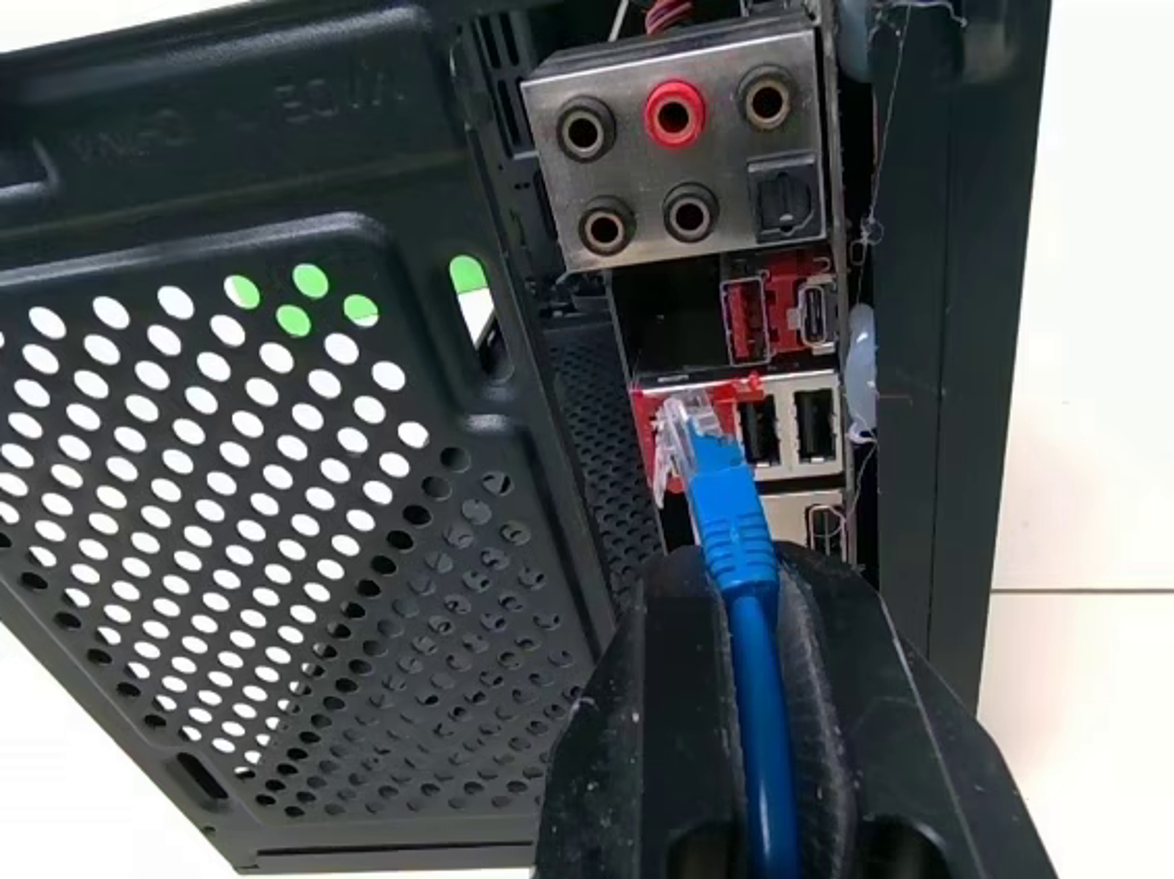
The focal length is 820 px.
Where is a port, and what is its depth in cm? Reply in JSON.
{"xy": [758, 419], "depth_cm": 12.7}
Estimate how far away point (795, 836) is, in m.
0.067
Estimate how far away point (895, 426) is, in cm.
12.3
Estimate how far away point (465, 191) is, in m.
0.106
